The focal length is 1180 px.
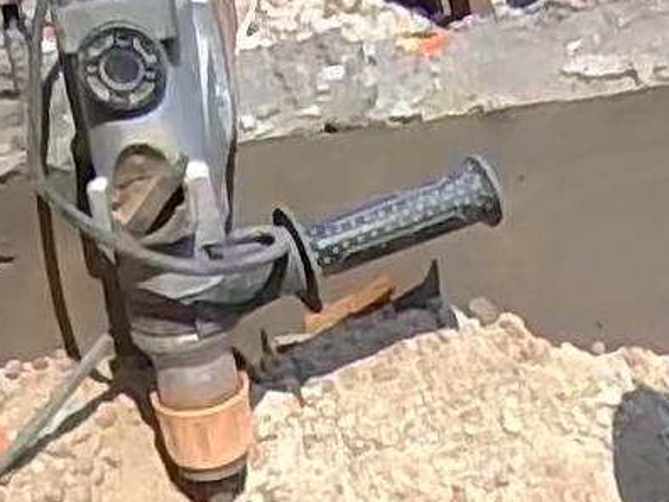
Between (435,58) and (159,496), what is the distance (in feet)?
1.136

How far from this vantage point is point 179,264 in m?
0.595

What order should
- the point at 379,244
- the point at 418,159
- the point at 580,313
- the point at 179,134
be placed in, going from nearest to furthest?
1. the point at 179,134
2. the point at 379,244
3. the point at 418,159
4. the point at 580,313

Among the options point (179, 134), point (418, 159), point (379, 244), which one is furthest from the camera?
point (418, 159)

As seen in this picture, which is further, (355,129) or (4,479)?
(355,129)

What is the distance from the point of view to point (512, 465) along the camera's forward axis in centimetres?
76.4

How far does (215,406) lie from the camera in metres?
0.664

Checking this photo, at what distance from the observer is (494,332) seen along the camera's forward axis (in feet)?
2.683

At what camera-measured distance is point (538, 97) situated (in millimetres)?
768

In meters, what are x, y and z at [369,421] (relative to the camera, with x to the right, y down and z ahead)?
(0.022, 0.109, 0.773)

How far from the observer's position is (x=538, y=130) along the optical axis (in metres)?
0.768

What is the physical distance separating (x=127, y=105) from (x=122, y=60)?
0.024 m

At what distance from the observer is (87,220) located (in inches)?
23.77

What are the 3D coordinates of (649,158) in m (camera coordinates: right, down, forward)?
(0.209, -0.063, 0.810)

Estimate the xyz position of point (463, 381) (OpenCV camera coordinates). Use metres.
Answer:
(0.084, 0.085, 0.797)

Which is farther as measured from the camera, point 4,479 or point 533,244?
point 533,244

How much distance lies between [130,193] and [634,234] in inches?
15.71

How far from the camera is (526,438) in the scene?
77.6 cm

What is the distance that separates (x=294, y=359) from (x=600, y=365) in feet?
0.738

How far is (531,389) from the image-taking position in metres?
0.802

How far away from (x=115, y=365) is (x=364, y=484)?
172mm

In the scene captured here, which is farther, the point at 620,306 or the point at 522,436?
the point at 620,306

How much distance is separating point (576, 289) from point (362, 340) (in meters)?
0.165
